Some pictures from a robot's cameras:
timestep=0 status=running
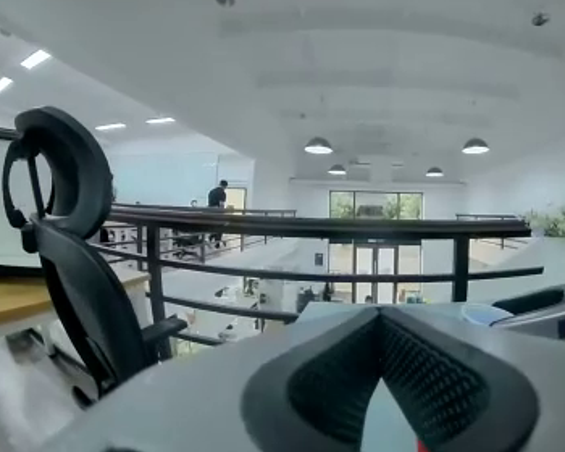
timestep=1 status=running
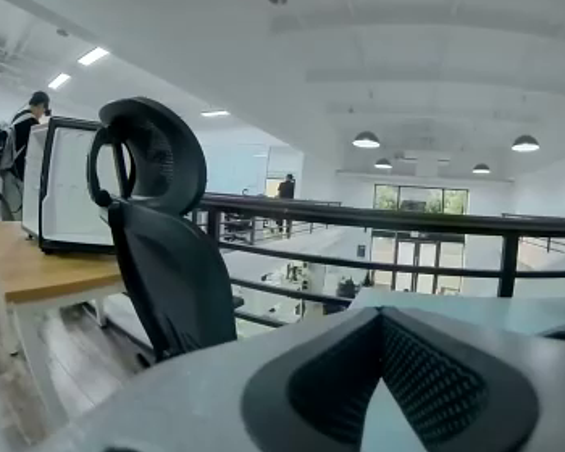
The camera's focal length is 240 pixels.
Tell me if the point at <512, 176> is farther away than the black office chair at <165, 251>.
Yep
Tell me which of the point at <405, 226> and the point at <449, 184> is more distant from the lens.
The point at <449, 184> is farther.
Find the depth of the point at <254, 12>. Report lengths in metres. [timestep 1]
I'd say 2.89 m.
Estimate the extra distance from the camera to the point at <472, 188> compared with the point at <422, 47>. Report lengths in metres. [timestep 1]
That's about 2.23 m.
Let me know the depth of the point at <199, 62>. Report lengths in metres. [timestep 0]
It's about 3.24 m away.
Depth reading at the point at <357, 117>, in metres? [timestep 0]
Around 5.09 m.
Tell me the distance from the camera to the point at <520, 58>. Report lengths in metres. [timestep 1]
Roughly 2.03 m from the viewpoint.
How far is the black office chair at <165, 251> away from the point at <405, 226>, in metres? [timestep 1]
Approximately 0.83 m.
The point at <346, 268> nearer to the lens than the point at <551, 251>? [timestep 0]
Nope
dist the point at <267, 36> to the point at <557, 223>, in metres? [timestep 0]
Roughly 4.25 m.
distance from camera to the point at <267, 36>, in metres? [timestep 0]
3.26 m from the camera.
